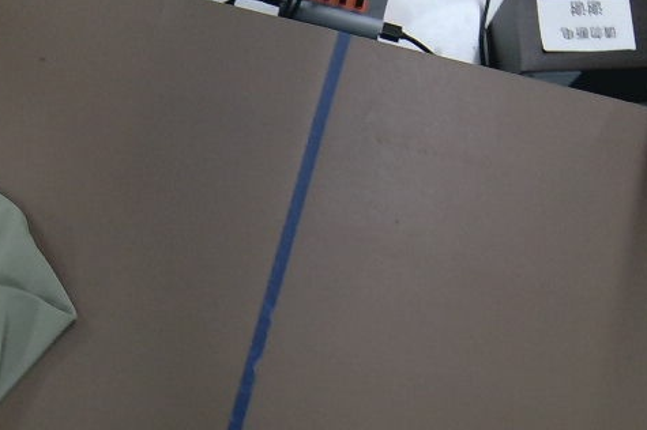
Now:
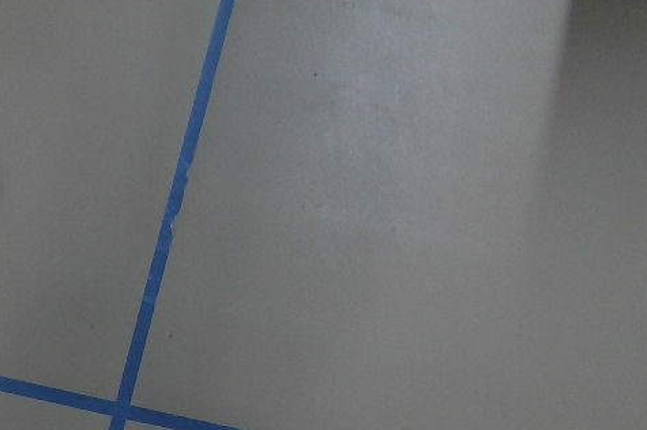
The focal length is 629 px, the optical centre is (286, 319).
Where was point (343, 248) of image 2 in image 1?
[421, 395]
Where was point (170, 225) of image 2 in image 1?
[253, 368]
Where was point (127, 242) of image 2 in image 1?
[211, 385]
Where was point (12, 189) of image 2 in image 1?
[100, 330]
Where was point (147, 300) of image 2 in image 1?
out of view
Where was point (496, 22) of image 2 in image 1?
[571, 174]
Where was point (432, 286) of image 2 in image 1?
out of view
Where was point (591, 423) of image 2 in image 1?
out of view
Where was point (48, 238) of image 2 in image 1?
[134, 379]
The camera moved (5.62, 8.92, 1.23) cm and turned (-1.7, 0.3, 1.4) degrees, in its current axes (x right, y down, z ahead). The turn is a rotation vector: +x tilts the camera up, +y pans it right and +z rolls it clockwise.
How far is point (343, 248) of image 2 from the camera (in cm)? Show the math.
In image 1: (421, 395)
Lens distortion: small
With the camera's turn undone = (421, 395) rotated by (1.7, -0.3, -1.4) degrees = (419, 373)
Parallax in y = 373 − 248 = 125 px
Pixels from centre = 373 − 319 = 54 px
Depth = (focal length × move down − pixels from centre × move ahead) ÷ parallax = (629 × 8.92 − 54 × 1.23) ÷ 125 = (5610.68 − 66.42) ÷ 125 = 5544.26 ÷ 125 = 44.4 cm
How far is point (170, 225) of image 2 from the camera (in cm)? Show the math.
In image 1: (253, 368)
Lens distortion: small
With the camera's turn undone = (253, 368) rotated by (1.7, -0.3, -1.4) degrees = (251, 350)
Parallax in y = 350 − 225 = 125 px
Pixels from centre = 350 − 319 = 31 px
Depth = (focal length × move down − pixels from centre × move ahead) ÷ parallax = (629 × 8.92 − 31 × 1.23) ÷ 125 = (5610.68 − 38.13) ÷ 125 = 5572.55 ÷ 125 = 44.6 cm
